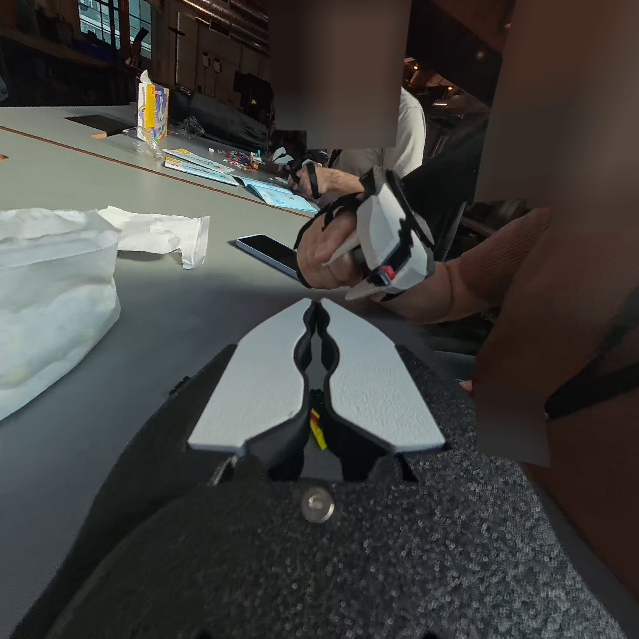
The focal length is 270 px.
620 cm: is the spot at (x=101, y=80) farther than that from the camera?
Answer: Nope.
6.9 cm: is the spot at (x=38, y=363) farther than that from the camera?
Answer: Yep.
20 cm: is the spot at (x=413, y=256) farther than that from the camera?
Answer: Nope.
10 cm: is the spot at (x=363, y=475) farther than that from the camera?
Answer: Yep.
